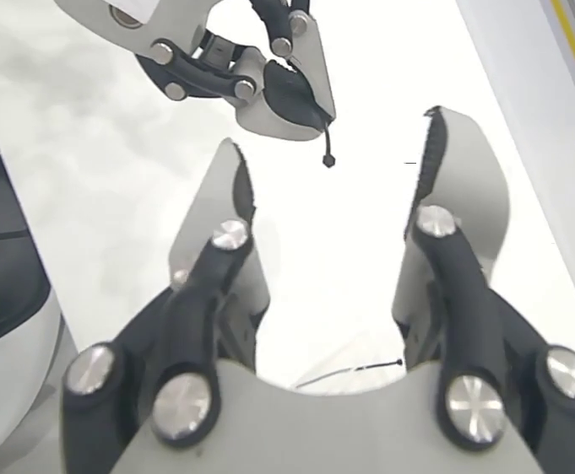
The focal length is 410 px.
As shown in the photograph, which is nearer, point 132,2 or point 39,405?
point 132,2

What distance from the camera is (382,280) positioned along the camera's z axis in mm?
423

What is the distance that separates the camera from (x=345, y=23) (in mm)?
411

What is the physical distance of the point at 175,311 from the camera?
0.265 feet

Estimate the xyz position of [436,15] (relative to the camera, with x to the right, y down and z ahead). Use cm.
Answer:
(21.8, -31.5, 47.0)

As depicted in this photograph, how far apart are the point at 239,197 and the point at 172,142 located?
0.847ft

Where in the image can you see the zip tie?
(328, 160)

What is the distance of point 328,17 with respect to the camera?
0.40m

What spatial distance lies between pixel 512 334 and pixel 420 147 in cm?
42.0

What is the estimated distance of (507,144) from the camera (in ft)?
1.68

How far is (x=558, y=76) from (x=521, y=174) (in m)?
1.61

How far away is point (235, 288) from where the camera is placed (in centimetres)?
8.5

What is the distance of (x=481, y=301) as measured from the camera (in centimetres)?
7.2

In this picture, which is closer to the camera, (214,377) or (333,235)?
(214,377)

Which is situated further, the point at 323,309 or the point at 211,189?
the point at 323,309

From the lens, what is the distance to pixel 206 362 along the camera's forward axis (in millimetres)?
72

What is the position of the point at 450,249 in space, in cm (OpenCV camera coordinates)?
(3.5, 0.2, 7.9)

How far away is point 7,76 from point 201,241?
0.29 meters
